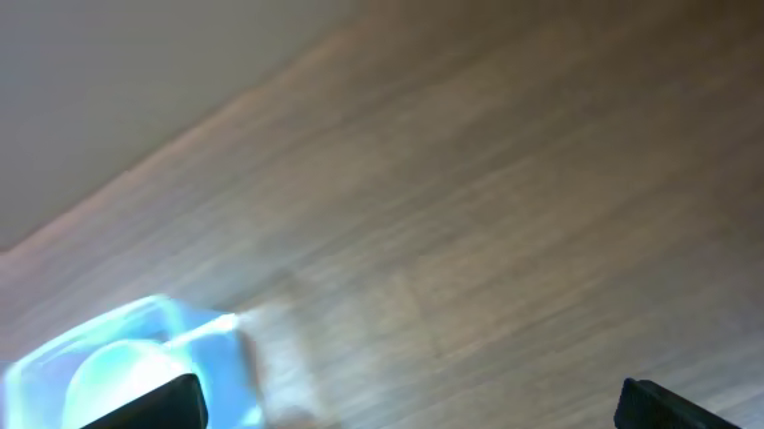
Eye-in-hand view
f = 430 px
Q1. How much more must the gripper move forward for its fingers to be level with the container at (200, 360)?
A1. 217 mm.

Q2. Looking at the image, how far left or right of the fingertips is the container at (200, 360)?
A2. Left: 191 mm.

